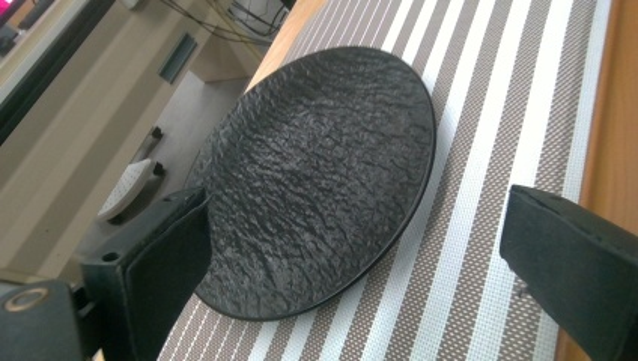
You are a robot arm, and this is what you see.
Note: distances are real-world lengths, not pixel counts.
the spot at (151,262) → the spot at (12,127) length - 90.1 centimetres
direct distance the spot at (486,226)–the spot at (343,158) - 9.6 centimetres
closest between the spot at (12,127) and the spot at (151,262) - the spot at (151,262)
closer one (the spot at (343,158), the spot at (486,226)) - the spot at (486,226)
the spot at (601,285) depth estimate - 6.5 centimetres
